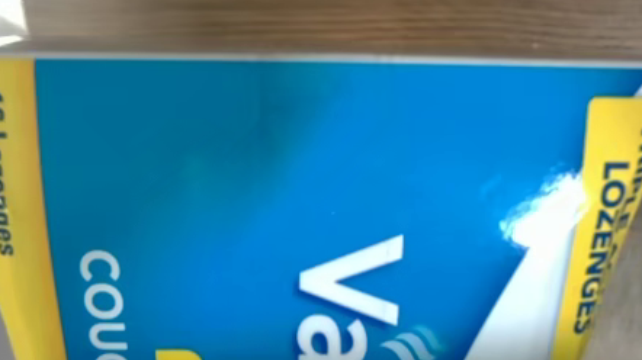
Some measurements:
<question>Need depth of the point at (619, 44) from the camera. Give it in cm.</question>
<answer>Roughly 14.4 centimeters.</answer>
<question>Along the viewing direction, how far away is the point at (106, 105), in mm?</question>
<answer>Looks like 51 millimeters.</answer>
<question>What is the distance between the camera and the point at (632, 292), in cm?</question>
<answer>Estimated at 17.3 centimeters.</answer>
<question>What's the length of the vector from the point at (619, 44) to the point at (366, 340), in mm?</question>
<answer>~134 millimeters</answer>
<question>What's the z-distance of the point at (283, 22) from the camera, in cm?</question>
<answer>Roughly 14.8 centimeters from the viewpoint.</answer>
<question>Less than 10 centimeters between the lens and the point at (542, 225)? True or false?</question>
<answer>True</answer>
